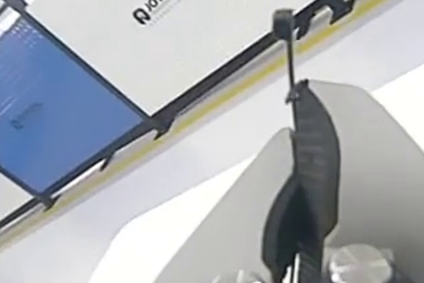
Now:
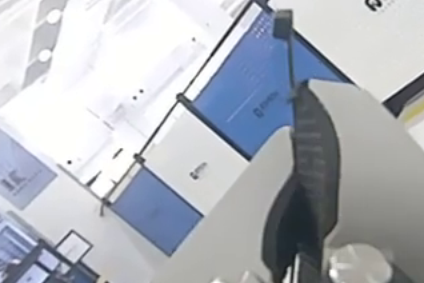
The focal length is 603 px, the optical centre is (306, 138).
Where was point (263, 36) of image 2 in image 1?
[25, 38]
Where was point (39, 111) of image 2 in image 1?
out of view
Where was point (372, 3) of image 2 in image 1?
[140, 16]
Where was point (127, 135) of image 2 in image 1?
out of view
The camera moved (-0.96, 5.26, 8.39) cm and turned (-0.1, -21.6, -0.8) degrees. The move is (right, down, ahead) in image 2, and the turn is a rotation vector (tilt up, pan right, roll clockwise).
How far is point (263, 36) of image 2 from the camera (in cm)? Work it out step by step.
Match in image 1: (25, 38)
Lens distortion: too large to triangulate
Depth by eye ≈ 353.8 cm
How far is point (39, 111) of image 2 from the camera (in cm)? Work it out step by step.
Match in image 1: out of view, so can't triangulate
Depth by eye ≈ 733.6 cm
